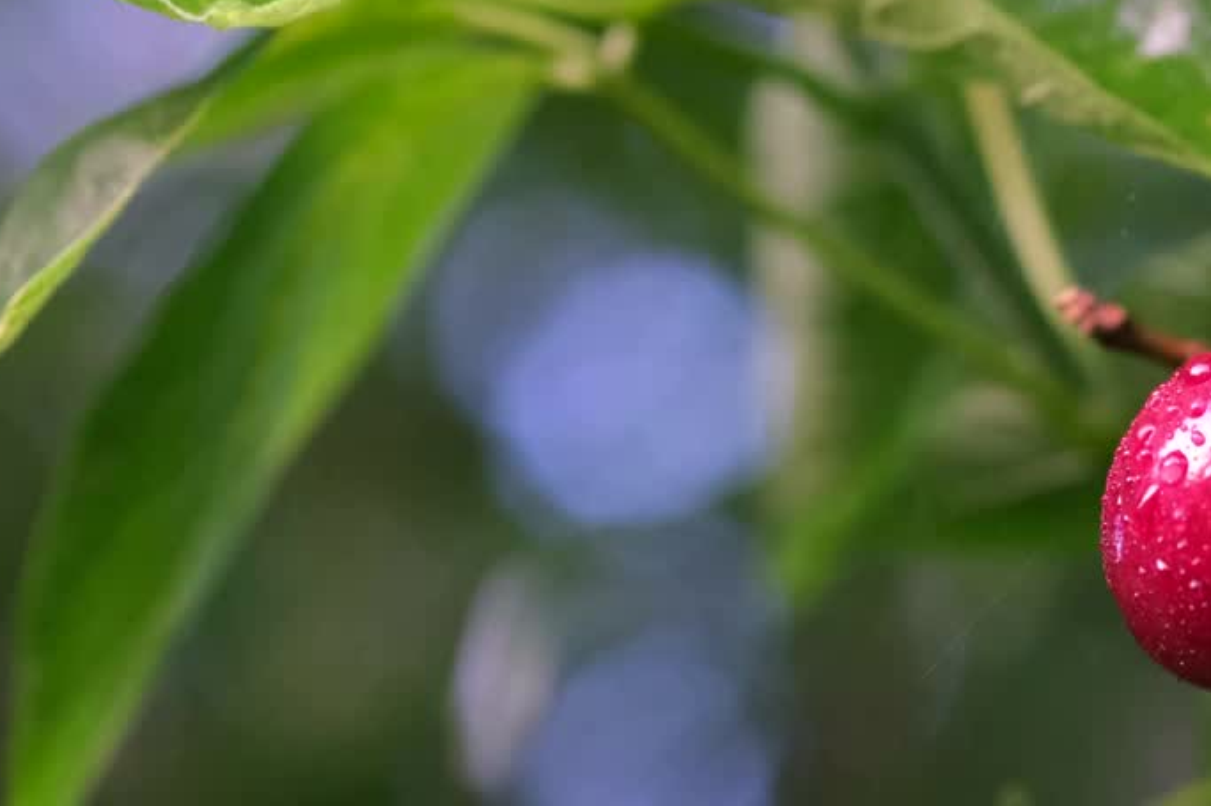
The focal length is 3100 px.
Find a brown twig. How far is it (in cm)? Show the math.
Position in the image: (1121, 330)
Endpoints: (1054, 300), (1206, 353)
Size in pixels = √((1206 − 1054)² + (353 − 300)²) = 161 px
Actual size ≈ 1.1 cm
Depth = focal length × actual size / size in pixels = 3100 × 1.1 / 161 = 21.2 cm
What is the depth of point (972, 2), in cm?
21.2
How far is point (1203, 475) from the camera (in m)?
0.172
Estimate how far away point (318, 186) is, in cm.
26.9
